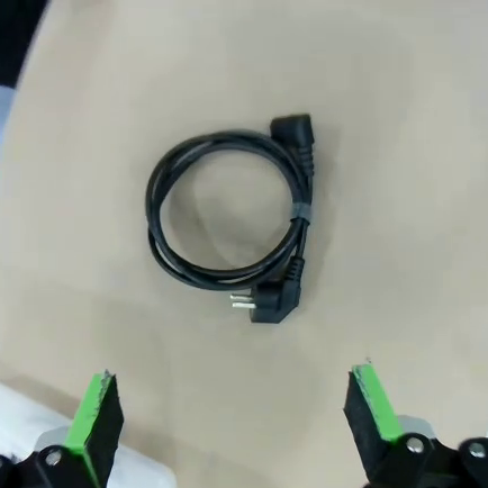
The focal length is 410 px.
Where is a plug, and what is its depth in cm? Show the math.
Pixel: (272, 300)
Edge pixels: (267, 282), (288, 314)
Apparent size = sqrt((288 - 267)**2 + (314 - 282)**2) = 38 px
Real size ~ 3.2 cm
Depth = focal length * real size / apparent size = 410 * 3.2 / 38 = 34.5 cm
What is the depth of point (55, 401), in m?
0.42
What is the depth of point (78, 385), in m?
0.41
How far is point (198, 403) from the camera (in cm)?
37.9
